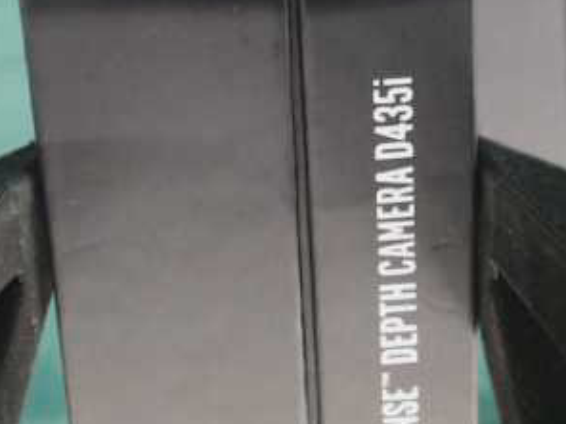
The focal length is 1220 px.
Give me the depth of the surface at [129, 232]. I need it in m. Roughly is fine. Answer in JSON. Answer: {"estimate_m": 0.15}
Depth of the surface at [442, 327] from the viewer, in m? Roughly is fine. Answer in JSON. Answer: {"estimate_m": 0.16}
I want to know how far the surface at [303, 48] is from the camera. I need it in m. Roughly is fine. Answer in JSON. Answer: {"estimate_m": 0.14}
Do you think the surface at [215, 417] or the surface at [540, 346] is closer to the camera? Answer in JSON. Answer: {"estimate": "surface at [540, 346]"}
Estimate the distance between the camera and the surface at [408, 165]. I need it in m. Roughly is fine. Answer in JSON. Answer: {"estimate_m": 0.15}
I need to know if the surface at [513, 169] is closer than 0.07m to the camera. Answer in JSON. Answer: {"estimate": false}
